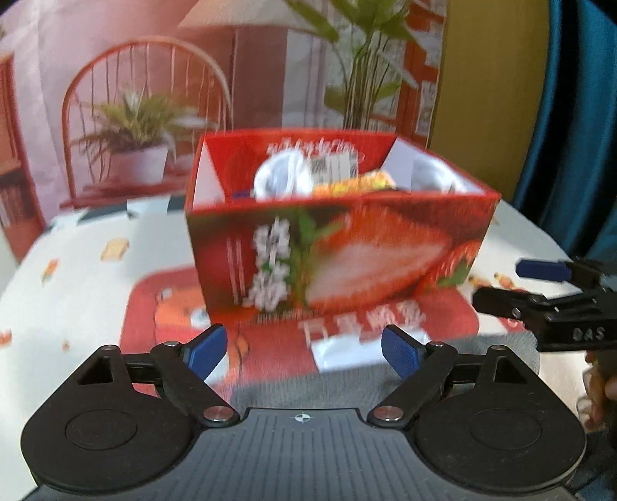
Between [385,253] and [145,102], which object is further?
[145,102]

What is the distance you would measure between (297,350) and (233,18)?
596 millimetres

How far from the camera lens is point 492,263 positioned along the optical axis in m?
0.359

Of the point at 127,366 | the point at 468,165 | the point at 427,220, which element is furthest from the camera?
the point at 468,165

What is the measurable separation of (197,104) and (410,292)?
0.531 m

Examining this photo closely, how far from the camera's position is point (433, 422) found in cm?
5.2

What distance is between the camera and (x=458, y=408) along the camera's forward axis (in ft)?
0.180

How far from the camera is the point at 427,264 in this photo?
27.5cm

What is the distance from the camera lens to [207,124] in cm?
53.7

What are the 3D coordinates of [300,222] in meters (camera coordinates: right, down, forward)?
(-0.001, -0.026, 0.209)

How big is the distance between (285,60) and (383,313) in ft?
1.713

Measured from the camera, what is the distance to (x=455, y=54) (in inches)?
20.62

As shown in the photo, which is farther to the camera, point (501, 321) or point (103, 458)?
point (501, 321)

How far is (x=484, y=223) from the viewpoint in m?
0.264

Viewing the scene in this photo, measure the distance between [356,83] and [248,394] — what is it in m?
0.627

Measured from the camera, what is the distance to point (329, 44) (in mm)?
484

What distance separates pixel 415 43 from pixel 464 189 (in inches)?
19.10

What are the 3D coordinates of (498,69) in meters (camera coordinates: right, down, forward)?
(0.524, -0.509, 0.507)

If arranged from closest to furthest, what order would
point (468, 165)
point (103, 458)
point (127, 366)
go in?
1. point (103, 458)
2. point (127, 366)
3. point (468, 165)

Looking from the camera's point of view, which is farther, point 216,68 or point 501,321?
point 216,68

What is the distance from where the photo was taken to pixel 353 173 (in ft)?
1.427

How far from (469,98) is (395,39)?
268 mm

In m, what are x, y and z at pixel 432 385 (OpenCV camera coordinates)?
(0.036, 0.035, 0.069)
